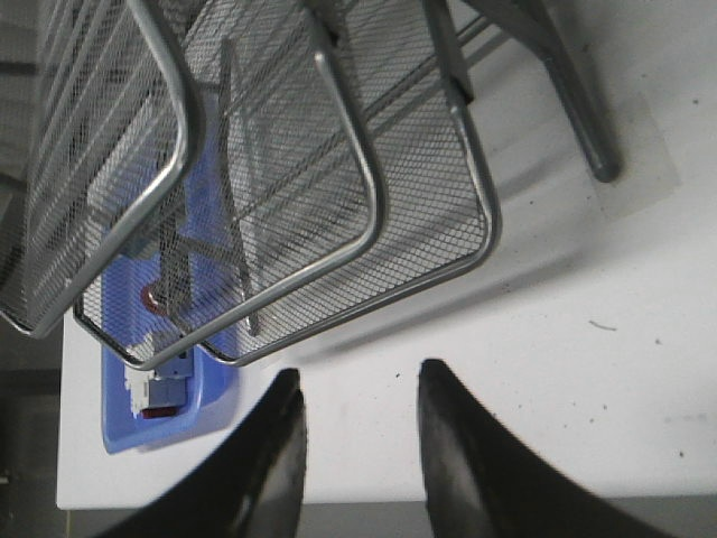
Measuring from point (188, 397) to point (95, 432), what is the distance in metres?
0.268

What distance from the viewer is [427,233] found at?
0.293m

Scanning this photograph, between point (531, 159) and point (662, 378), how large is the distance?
0.106 metres

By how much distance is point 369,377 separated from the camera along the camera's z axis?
0.323m

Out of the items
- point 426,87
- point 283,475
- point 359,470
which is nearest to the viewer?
point 283,475

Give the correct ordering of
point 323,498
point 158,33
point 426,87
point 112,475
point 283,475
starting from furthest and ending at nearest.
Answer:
point 112,475, point 323,498, point 426,87, point 158,33, point 283,475

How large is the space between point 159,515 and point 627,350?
19.3 cm

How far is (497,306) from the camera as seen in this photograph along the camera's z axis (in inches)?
10.16

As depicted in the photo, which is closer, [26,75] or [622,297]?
[622,297]

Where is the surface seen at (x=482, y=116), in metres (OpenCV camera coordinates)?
(0.063, -0.069, 0.275)

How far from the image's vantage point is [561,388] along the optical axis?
230 millimetres

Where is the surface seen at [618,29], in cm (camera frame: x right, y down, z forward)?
(10.7, -9.2, 22.6)

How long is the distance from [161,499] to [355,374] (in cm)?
26.8

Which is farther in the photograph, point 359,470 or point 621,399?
point 359,470

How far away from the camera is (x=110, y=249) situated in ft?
0.637

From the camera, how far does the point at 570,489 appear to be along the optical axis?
2.67 inches

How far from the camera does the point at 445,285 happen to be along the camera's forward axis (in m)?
0.285

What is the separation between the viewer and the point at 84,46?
0.261 m

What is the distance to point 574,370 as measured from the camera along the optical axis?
22.7cm

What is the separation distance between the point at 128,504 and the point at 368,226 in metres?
0.554

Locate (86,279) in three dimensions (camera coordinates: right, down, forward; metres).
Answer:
(-0.104, 0.009, 0.217)
